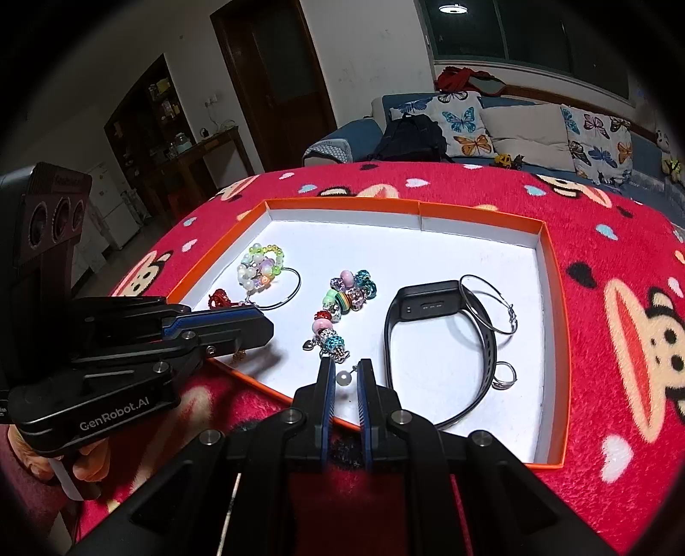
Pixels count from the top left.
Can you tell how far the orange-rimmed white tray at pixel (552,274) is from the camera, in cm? 14.2 cm
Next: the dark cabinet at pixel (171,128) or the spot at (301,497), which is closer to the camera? the spot at (301,497)
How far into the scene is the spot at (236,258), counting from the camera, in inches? 10.7 in
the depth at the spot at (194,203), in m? 1.922 m
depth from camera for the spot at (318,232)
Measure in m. 0.267 m
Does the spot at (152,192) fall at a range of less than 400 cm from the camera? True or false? true
